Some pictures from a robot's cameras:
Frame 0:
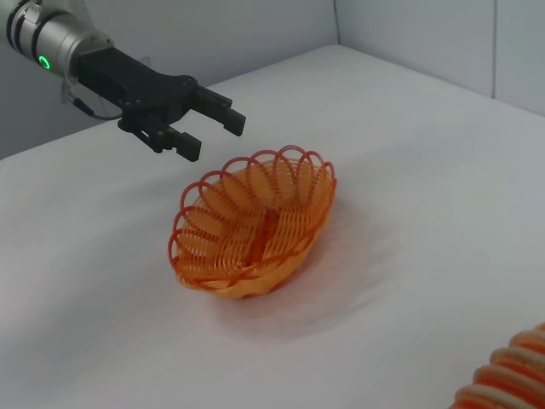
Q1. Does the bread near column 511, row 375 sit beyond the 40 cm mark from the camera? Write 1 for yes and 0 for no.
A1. 0

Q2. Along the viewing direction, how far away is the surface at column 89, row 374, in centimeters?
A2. 37.4 cm

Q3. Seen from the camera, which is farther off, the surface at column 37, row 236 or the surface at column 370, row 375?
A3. the surface at column 37, row 236

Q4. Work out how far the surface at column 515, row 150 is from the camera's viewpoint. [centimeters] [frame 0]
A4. 50.1 cm

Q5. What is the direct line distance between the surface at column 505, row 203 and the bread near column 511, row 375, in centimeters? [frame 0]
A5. 21.5 cm

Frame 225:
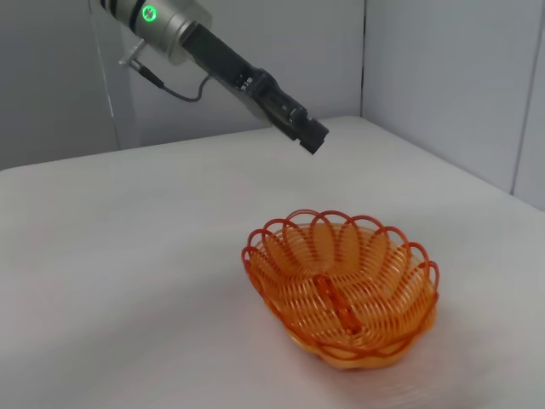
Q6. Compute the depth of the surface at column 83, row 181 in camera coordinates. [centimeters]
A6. 70.6 cm

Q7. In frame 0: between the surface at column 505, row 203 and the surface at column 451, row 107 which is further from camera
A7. the surface at column 451, row 107

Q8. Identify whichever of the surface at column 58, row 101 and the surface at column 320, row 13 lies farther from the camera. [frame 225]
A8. the surface at column 58, row 101

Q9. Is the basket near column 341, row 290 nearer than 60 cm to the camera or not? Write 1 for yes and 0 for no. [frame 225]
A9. 1

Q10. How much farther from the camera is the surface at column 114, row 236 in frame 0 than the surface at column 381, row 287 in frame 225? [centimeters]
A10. 10.2 cm

